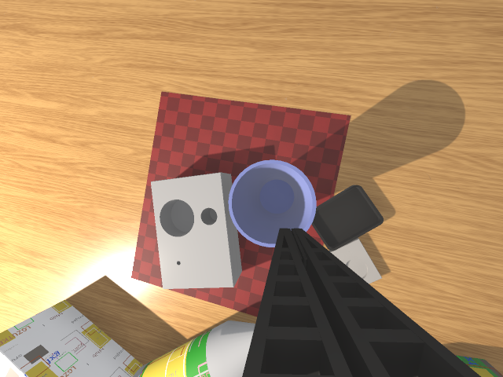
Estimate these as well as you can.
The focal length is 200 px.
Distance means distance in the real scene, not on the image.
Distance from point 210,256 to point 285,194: 0.124 m
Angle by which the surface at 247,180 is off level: 84°
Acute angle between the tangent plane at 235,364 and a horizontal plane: 28°
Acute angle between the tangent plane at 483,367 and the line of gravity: 0°
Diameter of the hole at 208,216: 0.021 m
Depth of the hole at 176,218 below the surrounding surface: 0.025 m
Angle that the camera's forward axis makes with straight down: 10°
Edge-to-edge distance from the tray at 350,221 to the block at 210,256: 0.097 m
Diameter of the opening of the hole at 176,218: 0.047 m
